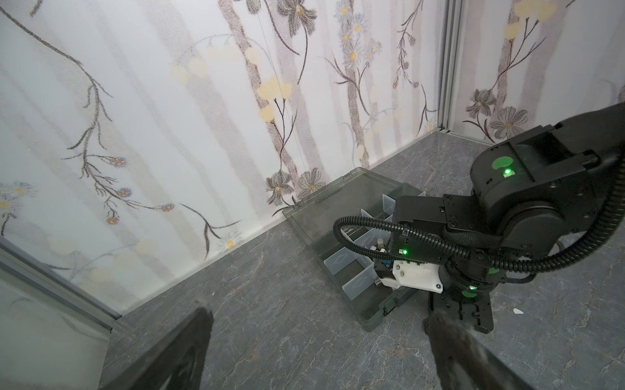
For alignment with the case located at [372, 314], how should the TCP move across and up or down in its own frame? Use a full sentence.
The alignment correction needed for the case located at [372, 314] in the gripper's frame is 9.7 cm to the right and 26.5 cm down.

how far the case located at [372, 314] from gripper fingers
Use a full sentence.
The distance separating the case located at [372, 314] from the fingertips is 34.0 cm.

